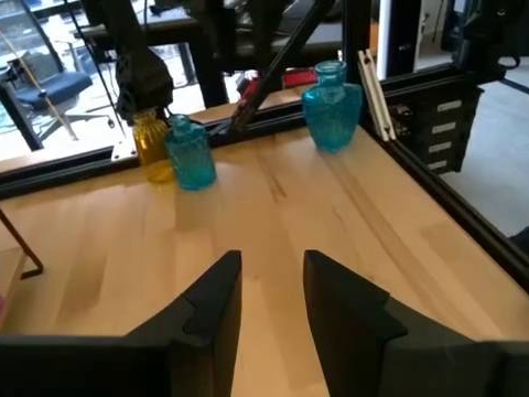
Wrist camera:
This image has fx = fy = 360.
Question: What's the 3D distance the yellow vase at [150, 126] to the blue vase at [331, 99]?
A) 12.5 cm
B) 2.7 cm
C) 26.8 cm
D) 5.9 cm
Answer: C

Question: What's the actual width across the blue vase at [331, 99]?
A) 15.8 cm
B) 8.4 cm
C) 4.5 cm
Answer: B

